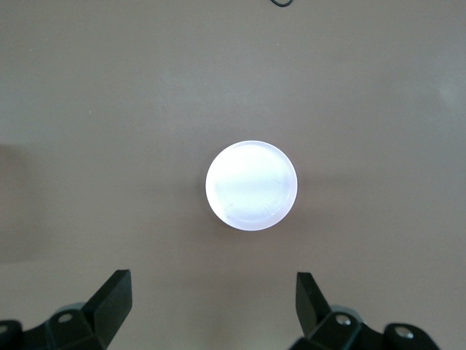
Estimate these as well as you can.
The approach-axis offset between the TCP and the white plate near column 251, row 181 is 0.422 meters.
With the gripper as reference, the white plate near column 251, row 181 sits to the right.
